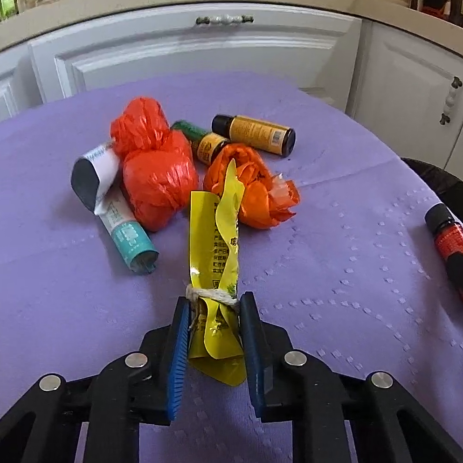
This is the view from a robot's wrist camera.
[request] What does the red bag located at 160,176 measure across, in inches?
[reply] 1.6 inches
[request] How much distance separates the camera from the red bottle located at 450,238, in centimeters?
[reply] 13.3 centimeters
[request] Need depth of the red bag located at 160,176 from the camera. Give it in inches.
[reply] 5.8 inches
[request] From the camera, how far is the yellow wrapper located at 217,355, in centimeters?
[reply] 10.0 centimeters
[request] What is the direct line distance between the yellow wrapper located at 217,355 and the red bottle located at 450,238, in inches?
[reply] 6.1 inches
